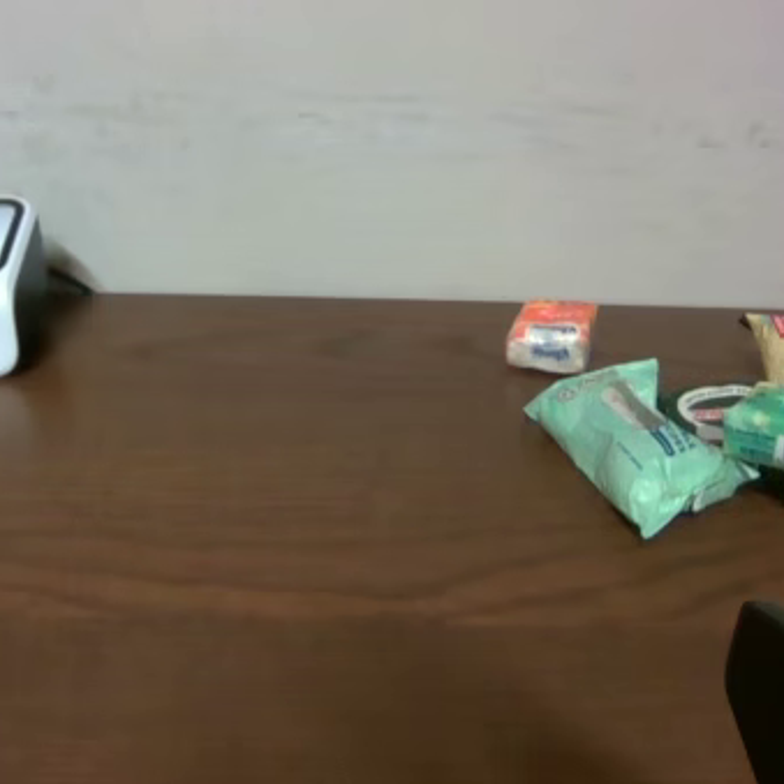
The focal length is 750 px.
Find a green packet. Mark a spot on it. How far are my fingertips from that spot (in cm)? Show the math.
Where the fingertips would meet: at (326, 688), depth ≈ 9.5 cm
Green packet: at (662, 475), depth ≈ 36.4 cm
Ahead = object depth - fingertip depth = 36.4 - 9.5 = 26.9 cm
Right of the fingertips ≈ 16.3 cm
Down from the fingertips ≈ -0.4 cm
Total distance = sqrt(ahead^2 + right^2 + down^2) = sqrt(26.9^2 + 16.3^2 + (-0.4)^2) = 31.5 cm
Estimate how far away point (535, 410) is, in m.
0.45
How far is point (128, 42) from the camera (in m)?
0.52
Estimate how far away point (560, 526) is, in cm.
37.4
